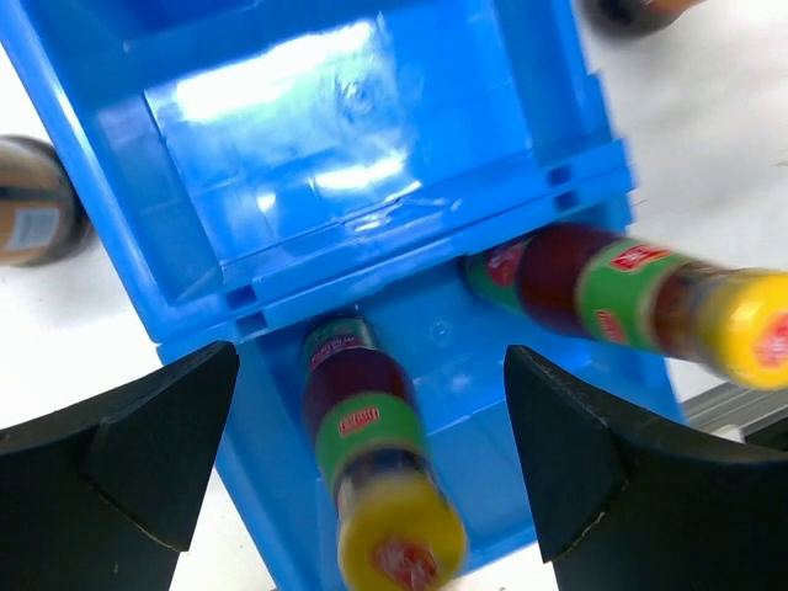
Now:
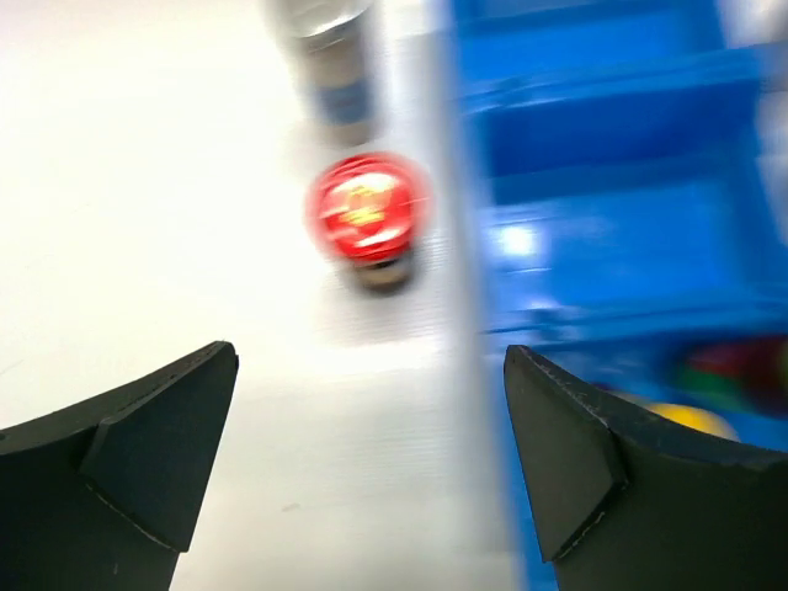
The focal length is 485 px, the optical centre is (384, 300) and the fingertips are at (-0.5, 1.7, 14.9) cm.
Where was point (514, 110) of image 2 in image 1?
out of view
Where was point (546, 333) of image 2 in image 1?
[244, 322]
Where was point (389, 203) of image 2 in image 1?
out of view
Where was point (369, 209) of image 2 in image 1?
out of view
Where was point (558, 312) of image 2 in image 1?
[252, 286]
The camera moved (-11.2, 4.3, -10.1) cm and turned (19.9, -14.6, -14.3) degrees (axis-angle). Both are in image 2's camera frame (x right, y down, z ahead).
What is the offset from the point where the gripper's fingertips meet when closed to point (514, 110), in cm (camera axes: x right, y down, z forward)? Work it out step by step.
In image 1: out of view, so can't triangulate
Depth: about 30.9 cm
Right of the camera = (x - centre x) * depth / focal length = (514 - 384) * 30.9 / 485 = 8.3 cm
Down from the camera = (y - centre y) * depth / focal length = (110 - 300) * 30.9 / 485 = -12.1 cm
From the fingertips = (right, down, depth) - fingertips = (8.3, -12.1, 30.9) - (-0.5, 1.7, 14.9) = (8.8, -13.8, 16.0) cm
Between the fingers? no
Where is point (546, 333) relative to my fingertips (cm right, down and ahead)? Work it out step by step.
In image 1: (244, 322)
Lens distortion: small
Without the rotation = (244, 322) rotated by (-19.9, 14.6, 14.3) degrees = (344, 473)
Parallax in x = 344 - 546 = -202 px
Pixels from centre = 344 - 384 = -40 px
Depth = (focal length * move right - pixels from centre * move ahead) / parallax = (485 * (-11.2) - (-40) * (-10.1)) / (-202) = (-5432 - 404) / (-202) = -5836 / (-202) = 28.9 cm
Right of the camera = (x - centre x) * depth / focal length = (546 - 384) * 28.9 / 485 = 9.7 cm
Down from the camera = (y - centre y) * depth / focal length = (333 - 300) * 28.9 / 485 = 2.0 cm
From the fingertips = (right, down, depth) - fingertips = (9.7, 2.0, 28.9) - (-0.5, 1.7, 14.9) = (10.2, 0.3, 14.0) cm
Between the fingers? no
